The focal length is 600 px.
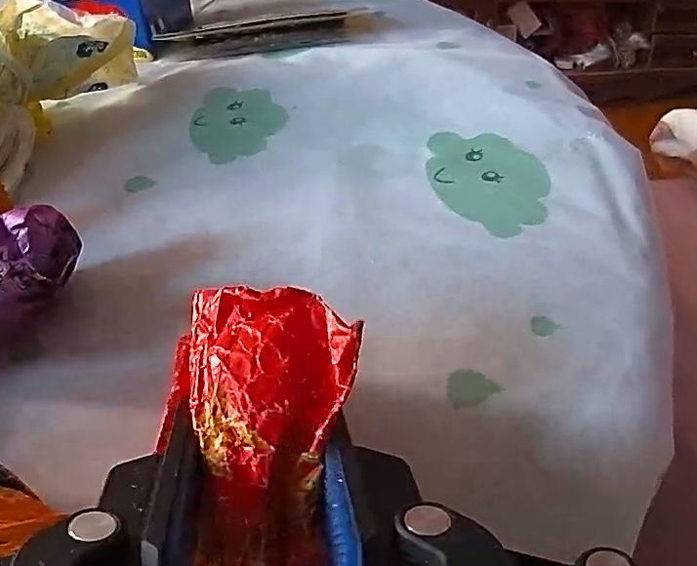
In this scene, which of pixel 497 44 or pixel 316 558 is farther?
pixel 497 44

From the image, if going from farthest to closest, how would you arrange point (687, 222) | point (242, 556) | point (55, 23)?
point (687, 222), point (55, 23), point (242, 556)

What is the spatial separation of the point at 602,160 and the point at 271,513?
188mm

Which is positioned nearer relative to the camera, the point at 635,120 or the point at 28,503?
the point at 28,503

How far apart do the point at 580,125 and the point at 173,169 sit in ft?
0.565

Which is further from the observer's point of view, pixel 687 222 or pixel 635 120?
pixel 635 120

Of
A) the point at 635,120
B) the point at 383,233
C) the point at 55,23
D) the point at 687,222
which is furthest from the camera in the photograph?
the point at 635,120

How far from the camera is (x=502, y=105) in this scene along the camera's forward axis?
252mm

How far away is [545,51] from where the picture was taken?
4.885 feet

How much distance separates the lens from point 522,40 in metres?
1.459

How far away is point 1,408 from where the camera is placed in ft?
0.476

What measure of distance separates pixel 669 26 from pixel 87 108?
68.48 inches

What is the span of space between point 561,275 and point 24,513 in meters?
0.157

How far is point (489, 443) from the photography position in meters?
0.136

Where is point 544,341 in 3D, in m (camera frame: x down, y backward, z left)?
(0.016, -0.158, -0.054)

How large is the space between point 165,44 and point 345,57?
0.386 ft

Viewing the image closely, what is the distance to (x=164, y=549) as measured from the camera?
73mm

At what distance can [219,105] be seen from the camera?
0.275 meters

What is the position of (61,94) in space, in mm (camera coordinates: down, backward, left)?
(-94, -263, 139)

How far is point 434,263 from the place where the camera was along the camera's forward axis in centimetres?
18.3

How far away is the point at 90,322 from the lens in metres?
0.172

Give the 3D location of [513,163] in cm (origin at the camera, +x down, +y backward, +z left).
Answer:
(-4.4, -22.0, -6.4)

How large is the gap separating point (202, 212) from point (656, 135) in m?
0.486
